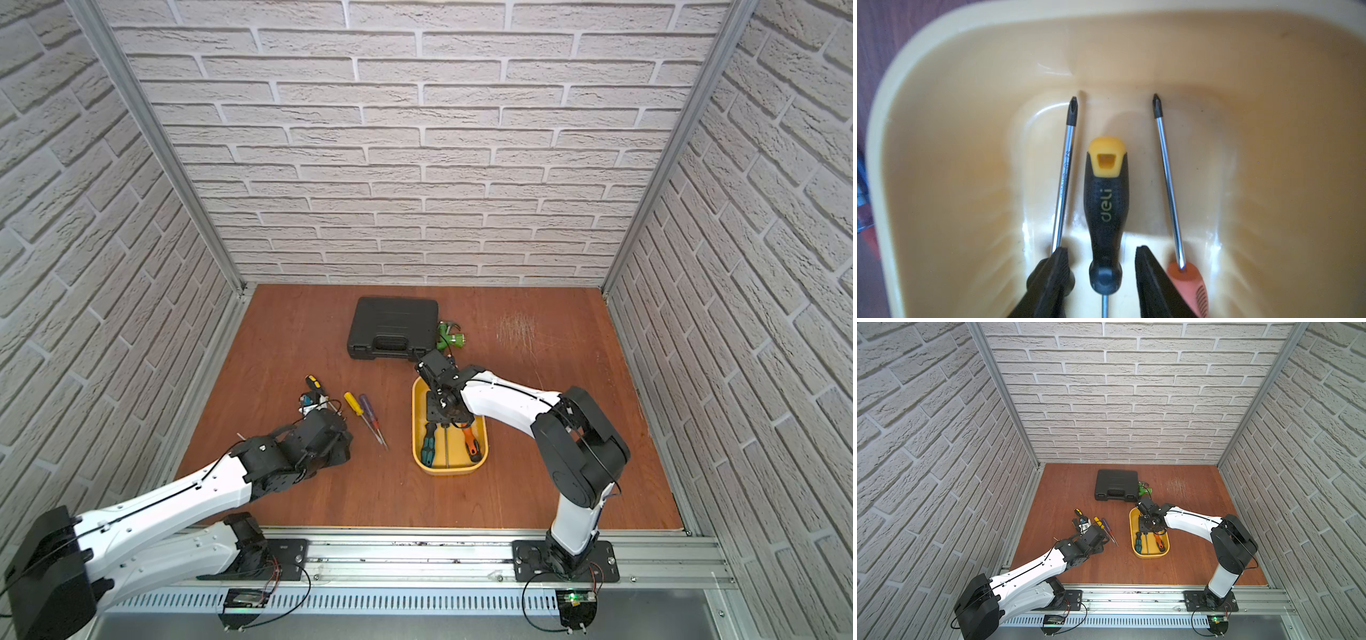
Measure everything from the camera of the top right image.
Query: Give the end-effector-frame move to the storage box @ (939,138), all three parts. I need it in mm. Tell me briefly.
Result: You'd move 66mm to the left, 62mm up and 3mm forward.
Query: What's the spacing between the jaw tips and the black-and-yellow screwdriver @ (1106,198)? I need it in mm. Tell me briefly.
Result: 33mm in a straight line.
